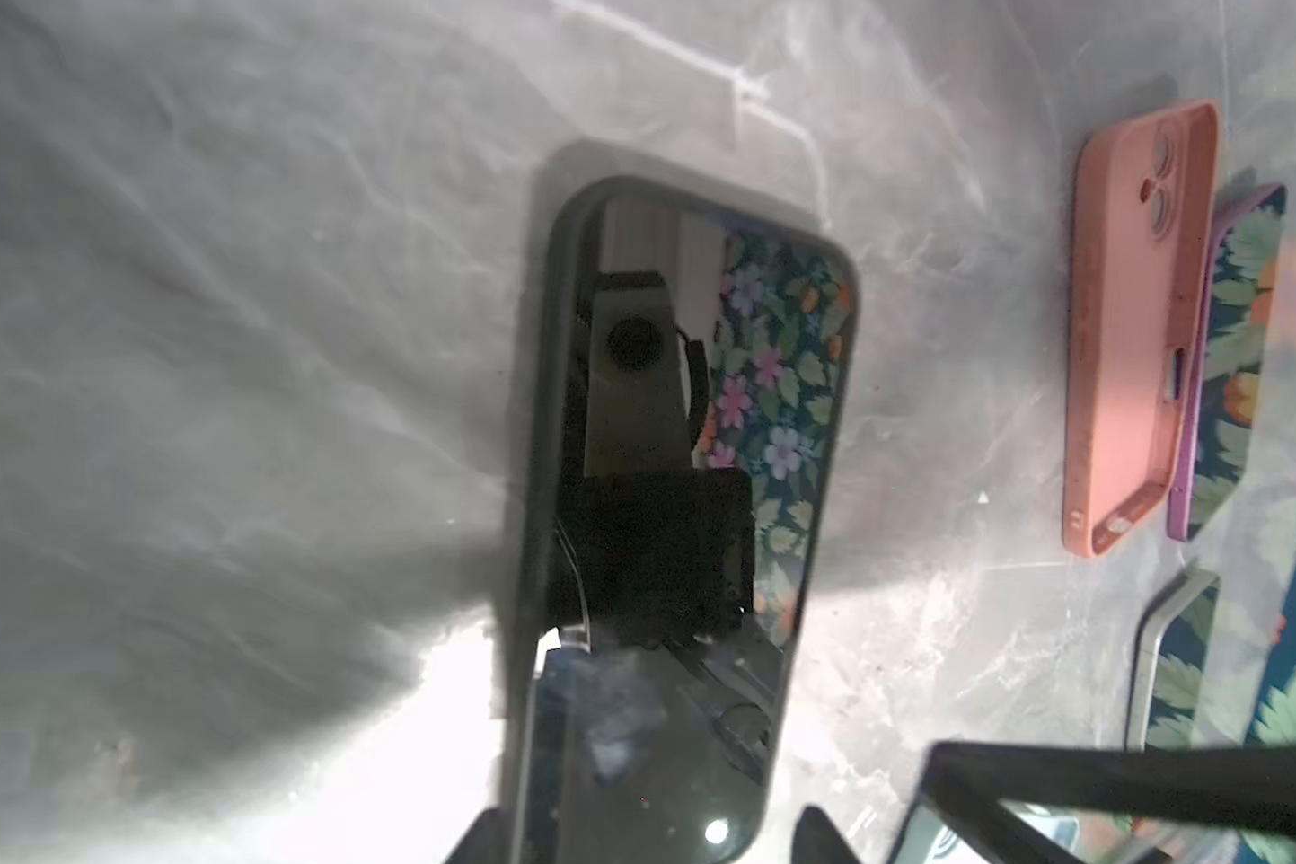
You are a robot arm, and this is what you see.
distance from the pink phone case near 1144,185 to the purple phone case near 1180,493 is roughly 0.149 meters
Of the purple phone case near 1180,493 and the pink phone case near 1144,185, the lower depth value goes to the pink phone case.
